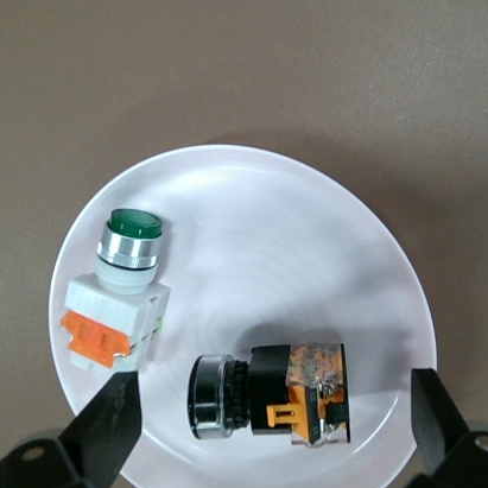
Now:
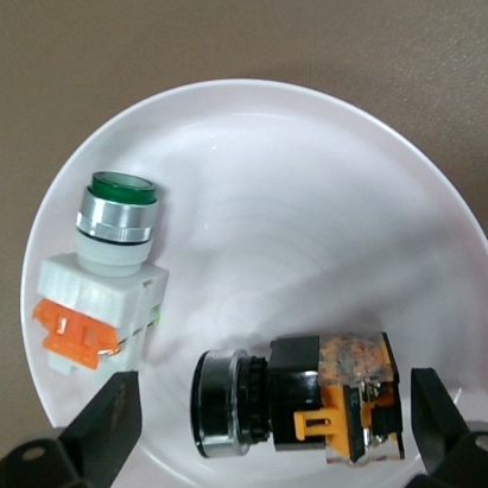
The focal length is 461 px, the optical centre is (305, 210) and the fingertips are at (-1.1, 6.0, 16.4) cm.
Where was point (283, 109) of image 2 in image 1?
[264, 167]
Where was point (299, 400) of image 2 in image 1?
[271, 397]
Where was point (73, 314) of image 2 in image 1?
[93, 323]
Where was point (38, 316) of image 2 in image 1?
[65, 324]
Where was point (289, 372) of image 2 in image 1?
[265, 374]
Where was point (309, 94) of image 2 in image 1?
[284, 159]
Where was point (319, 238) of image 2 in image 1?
[292, 266]
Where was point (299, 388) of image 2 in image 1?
[272, 388]
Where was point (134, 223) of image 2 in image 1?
[144, 253]
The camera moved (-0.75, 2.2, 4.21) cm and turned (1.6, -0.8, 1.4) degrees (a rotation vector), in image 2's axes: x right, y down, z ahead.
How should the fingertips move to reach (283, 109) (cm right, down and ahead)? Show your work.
Same point in image 1: (264, 167)
Lens distortion: small
With the camera's turn undone = (264, 167) rotated by (-1.6, 0.8, -1.4) degrees = (270, 181)
Disparity in y = 181 - 109 = 72 px
Pixels from centre = 181 - 210 = -29 px
Depth = (focal length * move down - pixels from centre * move ahead) / disparity = (461 * 2.2 - (-29) * 4.21) / 72 = (1014.2 - (-122.09)) / 72 = 1136.29 / 72 = 15.8 cm
Right of the camera = (x - centre x) * depth / focal length = (283 - 305) * 15.8 / 461 = -0.8 cm
Down from the camera = (y - centre y) * depth / focal length = (109 - 210) * 15.8 / 461 = -3.5 cm
From the fingertips = (right, down, depth) - fingertips = (-0.8, -3.5, 15.8) - (-1.1, 6.0, 16.4) = (0.3, -9.5, -0.6) cm
Between the fingers? no
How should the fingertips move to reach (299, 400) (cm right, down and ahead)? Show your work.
Same point in image 1: (271, 397)
Lens distortion: small
With the camera's turn undone = (271, 397) rotated by (-1.6, 0.8, -1.4) degrees = (282, 413)
Disparity in x = 282 - 299 = -17 px
Pixels from centre = 282 - 305 = -23 px
Depth = (focal length * move right - pixels from centre * move ahead) / disparity = (461 * (-0.75) - (-23) * 4.21) / (-17) = (-345.75 - (-96.83)) / (-17) = -248.92 / (-17) = 14.6 cm
Right of the camera = (x - centre x) * depth / focal length = (299 - 305) * 14.6 / 461 = -0.2 cm
Down from the camera = (y - centre y) * depth / focal length = (400 - 210) * 14.6 / 461 = 6.0 cm
From the fingertips = (right, down, depth) - fingertips = (-0.2, 6.0, 14.6) - (-1.1, 6.0, 16.4) = (0.9, 0.0, -1.8) cm
Between the fingers? yes
